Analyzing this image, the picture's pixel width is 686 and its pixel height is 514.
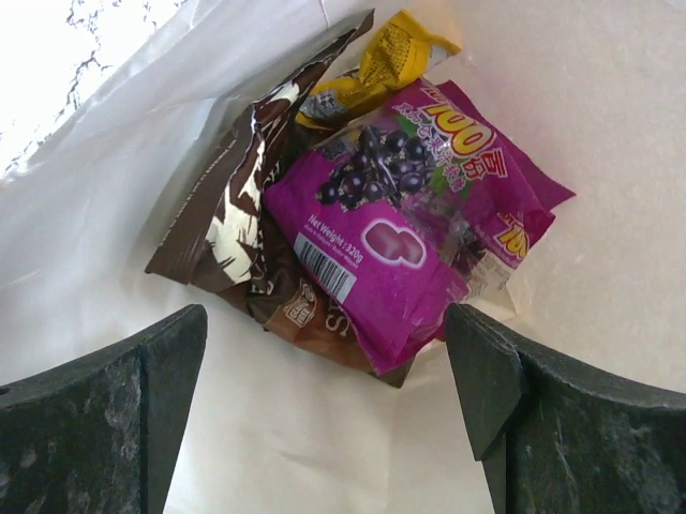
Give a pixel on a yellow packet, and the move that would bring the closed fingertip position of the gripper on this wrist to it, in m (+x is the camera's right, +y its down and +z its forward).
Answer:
[391, 60], offset (0.036, -0.141, 0.110)

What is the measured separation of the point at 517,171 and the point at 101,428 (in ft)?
0.777

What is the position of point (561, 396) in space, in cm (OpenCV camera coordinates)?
(3.8, 2.4, 7.3)

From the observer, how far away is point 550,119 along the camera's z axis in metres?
0.244

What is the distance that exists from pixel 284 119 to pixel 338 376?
0.185 meters

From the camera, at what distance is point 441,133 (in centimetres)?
25.0

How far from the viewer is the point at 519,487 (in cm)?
9.0

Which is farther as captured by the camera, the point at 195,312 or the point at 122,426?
the point at 195,312

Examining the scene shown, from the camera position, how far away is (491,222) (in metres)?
0.270

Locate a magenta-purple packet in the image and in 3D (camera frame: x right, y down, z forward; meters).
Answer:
(407, 242), at (0.036, -0.010, 0.246)

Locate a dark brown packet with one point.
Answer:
(225, 230)

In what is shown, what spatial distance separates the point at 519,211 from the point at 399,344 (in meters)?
0.109

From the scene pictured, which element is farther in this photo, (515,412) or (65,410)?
(515,412)

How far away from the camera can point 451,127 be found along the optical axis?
250 millimetres

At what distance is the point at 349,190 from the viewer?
0.248 m

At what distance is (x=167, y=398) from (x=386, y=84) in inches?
9.15

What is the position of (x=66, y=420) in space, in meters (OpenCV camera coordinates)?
(-0.048, 0.028, 0.072)

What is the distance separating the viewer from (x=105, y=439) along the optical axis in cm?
8.4

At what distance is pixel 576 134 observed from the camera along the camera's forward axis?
236 mm
